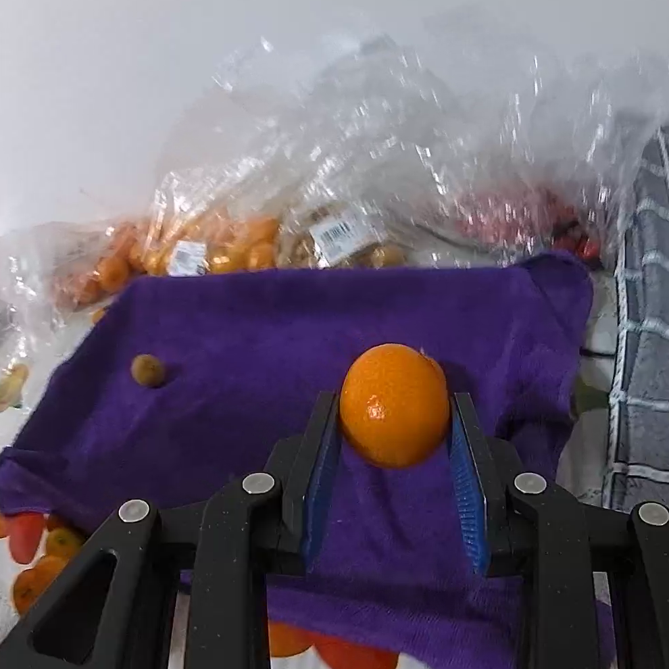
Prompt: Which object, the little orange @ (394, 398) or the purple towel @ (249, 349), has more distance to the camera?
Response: The purple towel

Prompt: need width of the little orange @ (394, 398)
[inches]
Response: ~1.2 inches

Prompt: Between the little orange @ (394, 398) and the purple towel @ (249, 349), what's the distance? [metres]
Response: ~0.204 metres

